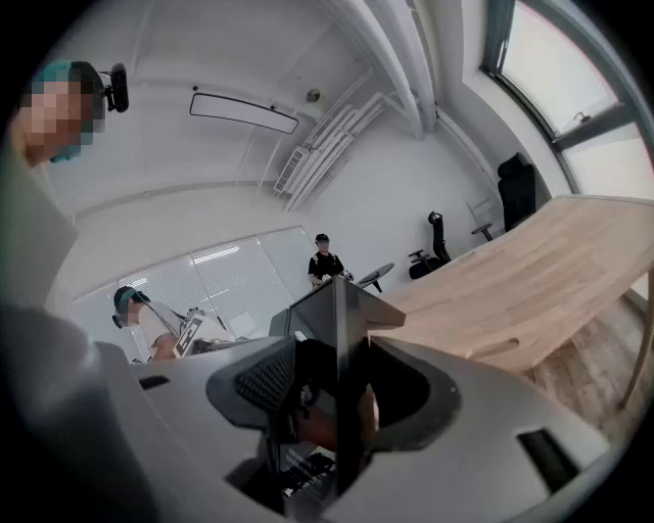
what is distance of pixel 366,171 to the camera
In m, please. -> 2.37 m.
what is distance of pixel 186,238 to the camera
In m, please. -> 1.74 m.
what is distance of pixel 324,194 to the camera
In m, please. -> 2.93 m.
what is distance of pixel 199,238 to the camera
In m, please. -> 1.87 m.
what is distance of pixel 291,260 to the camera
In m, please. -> 2.70 m.
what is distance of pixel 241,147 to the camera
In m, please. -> 1.86 m.
